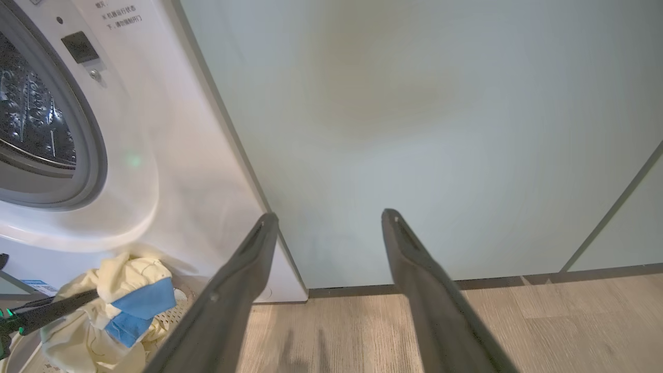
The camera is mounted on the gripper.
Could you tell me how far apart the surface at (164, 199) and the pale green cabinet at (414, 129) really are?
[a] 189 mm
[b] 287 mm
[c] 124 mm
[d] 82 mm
b
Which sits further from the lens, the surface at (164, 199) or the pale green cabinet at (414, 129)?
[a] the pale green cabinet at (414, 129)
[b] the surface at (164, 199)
b
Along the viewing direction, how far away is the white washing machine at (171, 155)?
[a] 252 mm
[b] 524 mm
a
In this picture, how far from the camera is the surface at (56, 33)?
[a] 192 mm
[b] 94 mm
a
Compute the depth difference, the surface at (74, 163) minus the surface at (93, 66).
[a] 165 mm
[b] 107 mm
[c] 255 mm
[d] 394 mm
b
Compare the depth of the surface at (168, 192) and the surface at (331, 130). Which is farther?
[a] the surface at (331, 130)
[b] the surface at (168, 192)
b
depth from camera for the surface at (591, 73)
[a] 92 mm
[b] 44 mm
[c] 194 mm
c
